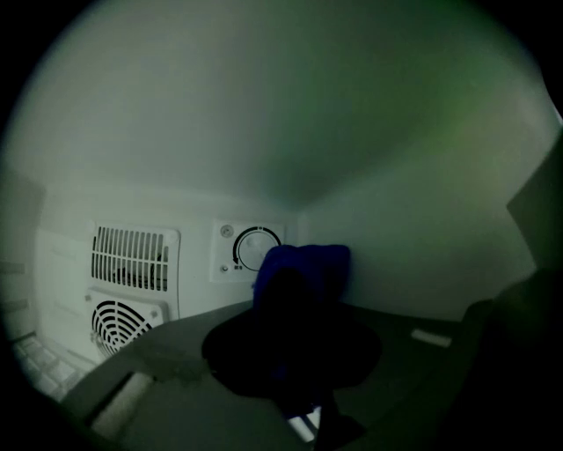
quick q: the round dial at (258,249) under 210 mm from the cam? yes
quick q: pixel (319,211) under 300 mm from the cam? yes
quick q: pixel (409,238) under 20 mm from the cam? no
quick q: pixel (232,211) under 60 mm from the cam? no
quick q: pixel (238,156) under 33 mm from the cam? no
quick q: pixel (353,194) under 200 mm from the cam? yes
